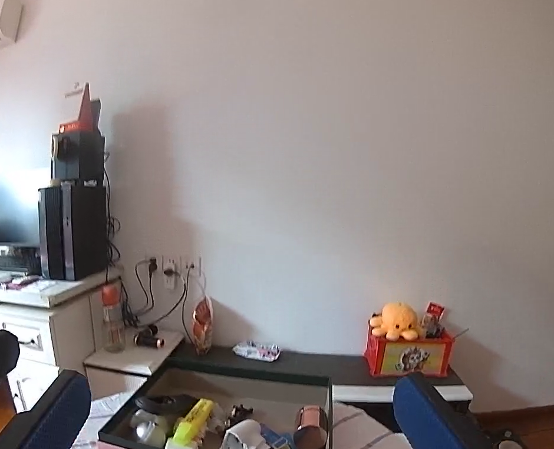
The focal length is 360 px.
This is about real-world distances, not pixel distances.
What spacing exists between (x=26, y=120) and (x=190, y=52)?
955 mm

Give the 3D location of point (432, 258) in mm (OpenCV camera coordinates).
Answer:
(670, 129, 1454)

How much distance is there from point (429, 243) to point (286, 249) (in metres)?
0.617

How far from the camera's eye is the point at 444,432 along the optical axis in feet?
0.259

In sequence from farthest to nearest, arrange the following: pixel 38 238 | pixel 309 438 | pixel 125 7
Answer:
1. pixel 125 7
2. pixel 38 238
3. pixel 309 438

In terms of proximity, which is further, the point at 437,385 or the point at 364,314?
the point at 364,314

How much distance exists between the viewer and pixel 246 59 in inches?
57.88

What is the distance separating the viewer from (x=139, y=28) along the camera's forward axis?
1493mm

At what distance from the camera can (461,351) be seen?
145.9 cm

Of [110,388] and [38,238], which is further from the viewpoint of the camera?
[38,238]

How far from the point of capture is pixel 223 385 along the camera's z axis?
55.7 cm

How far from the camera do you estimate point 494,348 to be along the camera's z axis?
1.446 meters

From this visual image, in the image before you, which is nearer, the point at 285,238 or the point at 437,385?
the point at 437,385

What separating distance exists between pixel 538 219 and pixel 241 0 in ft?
5.575

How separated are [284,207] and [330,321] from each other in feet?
1.682

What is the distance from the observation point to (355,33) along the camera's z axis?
1439 mm

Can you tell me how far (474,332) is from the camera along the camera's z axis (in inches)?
57.10

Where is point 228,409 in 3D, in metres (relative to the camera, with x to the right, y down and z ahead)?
(-0.071, 0.289, 0.512)

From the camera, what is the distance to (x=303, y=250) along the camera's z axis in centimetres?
148.6

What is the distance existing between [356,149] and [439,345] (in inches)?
33.30

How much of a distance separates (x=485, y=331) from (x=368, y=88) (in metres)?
1.201

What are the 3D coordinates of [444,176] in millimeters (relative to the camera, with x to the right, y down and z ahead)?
(720, -223, 1439)

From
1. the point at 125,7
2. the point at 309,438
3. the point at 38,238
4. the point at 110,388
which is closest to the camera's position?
the point at 309,438
